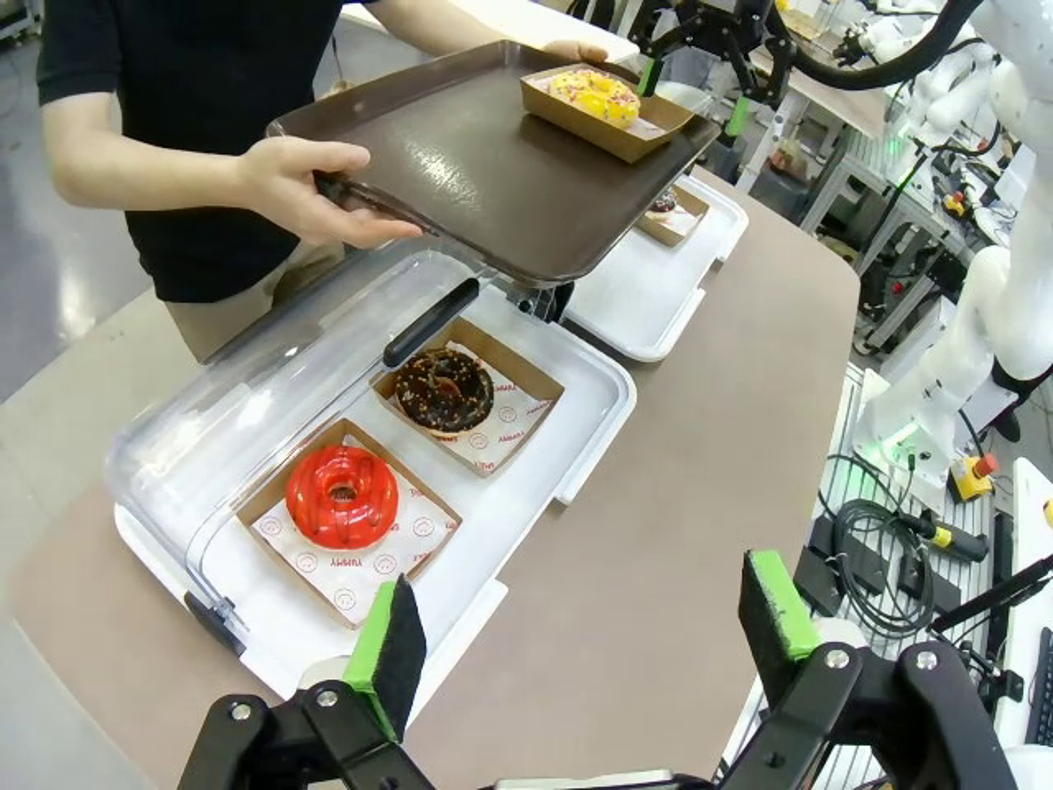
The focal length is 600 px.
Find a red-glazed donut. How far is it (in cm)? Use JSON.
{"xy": [341, 492], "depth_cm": 49.6}
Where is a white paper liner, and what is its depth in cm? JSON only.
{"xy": [349, 576], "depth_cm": 45.9}
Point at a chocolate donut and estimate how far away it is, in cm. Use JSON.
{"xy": [445, 390], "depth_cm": 59.4}
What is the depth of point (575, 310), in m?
0.784
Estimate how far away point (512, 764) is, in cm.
42.7
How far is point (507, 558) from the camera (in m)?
0.539
